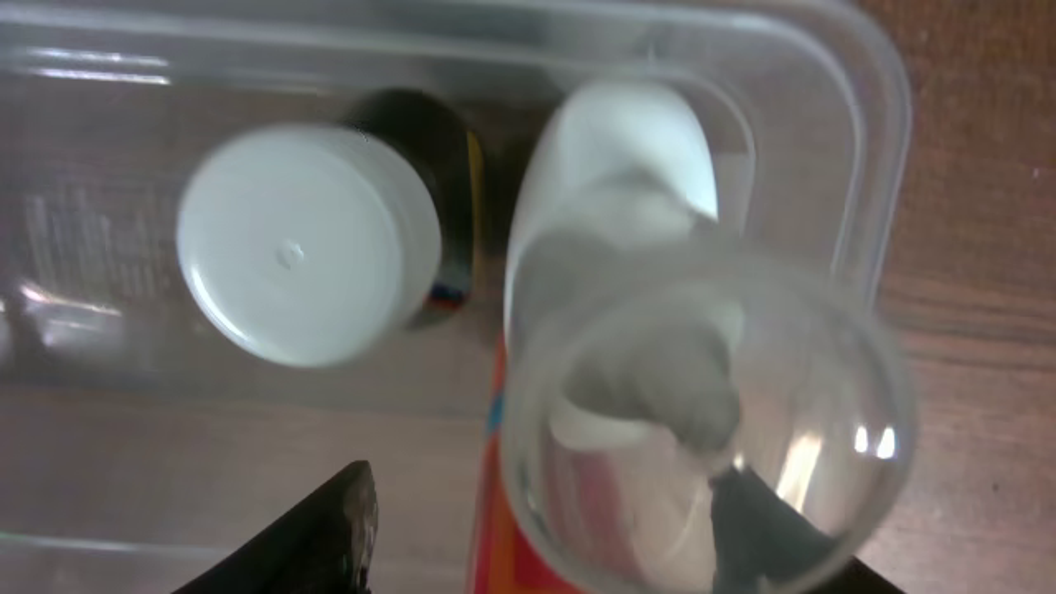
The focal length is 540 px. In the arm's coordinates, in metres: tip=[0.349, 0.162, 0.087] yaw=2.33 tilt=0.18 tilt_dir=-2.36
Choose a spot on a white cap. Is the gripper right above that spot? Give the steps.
White cap: pixel (309, 230)
Spot straight below the gripper: (525, 327)
Error right in the picture ≈ -0.025 m
Error up in the picture ≈ 0.049 m
Picture right, in the arm's axes = (cos(yaw), sin(yaw)) = (cos(2.33), sin(2.33)) = (-0.688, 0.725)
Picture up, in the arm's axes = (-sin(yaw), cos(yaw)) = (-0.725, -0.688)
Move = error right · picture right + error up · picture up = -0.025 · (-0.688, 0.725) + 0.049 · (-0.725, -0.688) = (-0.018, -0.052) m
Target = tip + move = (0.349, 0.162) + (-0.018, -0.052) = (0.331, 0.110) m
Distance to move = √((-0.018)² + (-0.052)²) = 0.055 m
Lined up (within 0.02 m)? 0.055 ≥ 0.02, so no
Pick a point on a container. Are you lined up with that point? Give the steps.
Container: pixel (174, 438)
Spot straight below the gripper: (525, 327)
Error right in the picture ≈ -0.135 m
Error up in the picture ≈ -0.046 m
Picture right, in the arm's axes = (cos(yaw), sin(yaw)) = (cos(2.33), sin(2.33)) = (-0.688, 0.725)
Picture up, in the arm's axes = (-sin(yaw), cos(yaw)) = (-0.725, -0.688)
Move = error right · picture right + error up · picture up = -0.135 · (-0.688, 0.725) + (-0.046) · (-0.725, -0.688) = (0.126, -0.066) m
Target = tip + move = (0.349, 0.162) + (0.126, -0.066) = (0.475, 0.096) m
Distance to move = √(0.126² + (-0.066)²) = 0.142 m
Lined up (within 0.02 m)? 0.142 ≥ 0.02, so no
